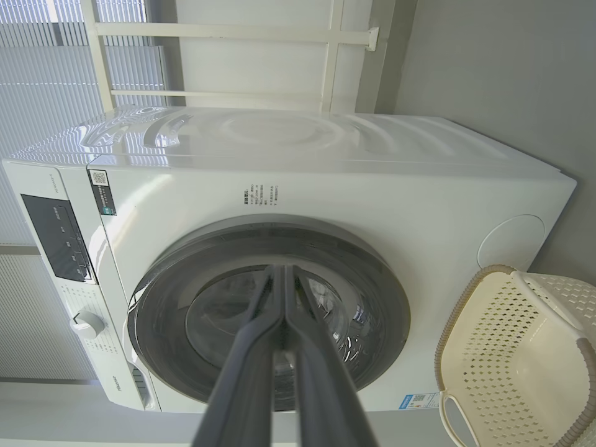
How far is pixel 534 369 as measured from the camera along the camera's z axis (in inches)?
20.86

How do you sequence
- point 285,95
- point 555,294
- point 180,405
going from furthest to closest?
1. point 285,95
2. point 180,405
3. point 555,294

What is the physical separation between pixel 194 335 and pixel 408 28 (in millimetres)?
1014

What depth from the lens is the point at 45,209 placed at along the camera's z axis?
393 mm

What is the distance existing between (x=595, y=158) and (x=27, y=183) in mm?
775

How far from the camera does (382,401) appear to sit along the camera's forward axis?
0.69 metres

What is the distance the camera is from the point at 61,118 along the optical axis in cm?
101.1

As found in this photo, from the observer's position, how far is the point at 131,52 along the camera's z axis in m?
0.97

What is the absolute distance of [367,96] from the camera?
1.06 meters

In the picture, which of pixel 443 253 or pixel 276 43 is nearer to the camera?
pixel 443 253

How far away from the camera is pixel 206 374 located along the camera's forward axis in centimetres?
56.8

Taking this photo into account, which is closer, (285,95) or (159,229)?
(159,229)

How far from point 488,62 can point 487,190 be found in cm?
37.7

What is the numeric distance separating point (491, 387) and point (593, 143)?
413mm

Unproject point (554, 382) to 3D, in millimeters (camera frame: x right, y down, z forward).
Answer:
(407, 253, 494)

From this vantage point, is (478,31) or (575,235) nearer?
(575,235)

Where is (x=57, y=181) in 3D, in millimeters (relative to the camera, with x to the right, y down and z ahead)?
(-318, -56, 372)

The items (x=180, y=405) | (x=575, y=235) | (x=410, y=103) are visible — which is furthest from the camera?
(x=410, y=103)

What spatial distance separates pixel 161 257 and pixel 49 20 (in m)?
1.02

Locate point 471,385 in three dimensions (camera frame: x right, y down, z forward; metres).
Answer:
(0.301, 0.282, 0.541)

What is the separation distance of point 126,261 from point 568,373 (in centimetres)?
69.1

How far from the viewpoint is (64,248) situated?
42.5cm

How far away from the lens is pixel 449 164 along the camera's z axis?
1.470 ft
